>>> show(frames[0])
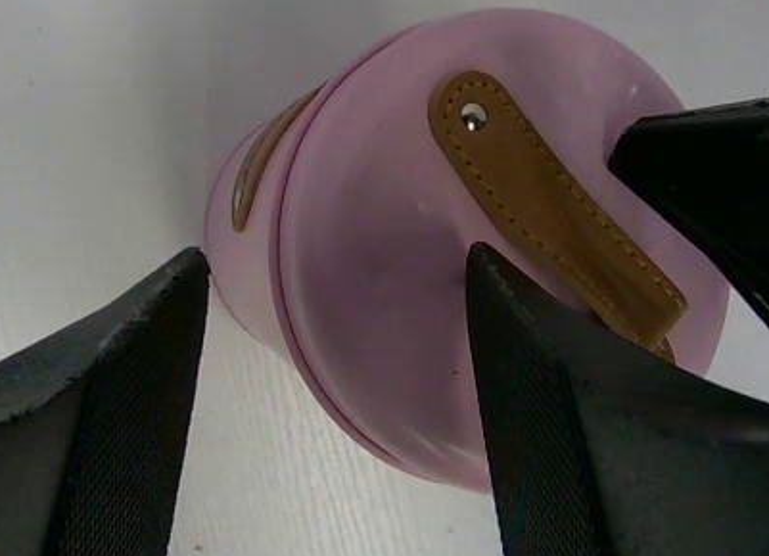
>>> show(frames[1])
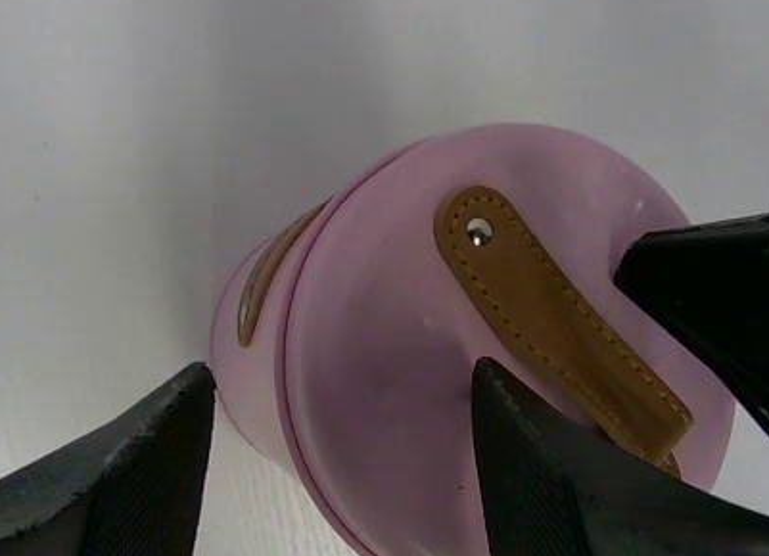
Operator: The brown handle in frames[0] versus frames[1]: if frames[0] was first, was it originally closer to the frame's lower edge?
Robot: no
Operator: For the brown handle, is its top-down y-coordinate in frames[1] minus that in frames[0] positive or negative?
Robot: positive
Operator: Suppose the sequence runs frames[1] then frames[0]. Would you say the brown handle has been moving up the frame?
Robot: yes
